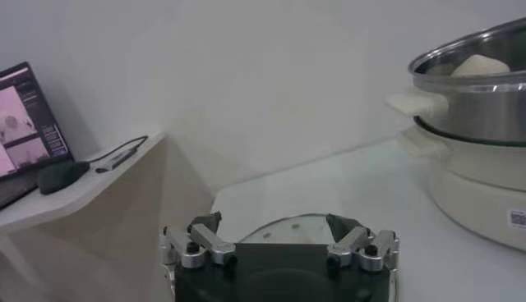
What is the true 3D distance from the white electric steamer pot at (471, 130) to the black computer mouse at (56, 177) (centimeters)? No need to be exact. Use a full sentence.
The straight-line distance between the white electric steamer pot at (471, 130) and the black computer mouse at (56, 177) is 66 centimetres.

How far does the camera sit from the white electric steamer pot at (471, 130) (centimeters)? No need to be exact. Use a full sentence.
In this image, the depth of the white electric steamer pot at (471, 130) is roughly 29 centimetres.

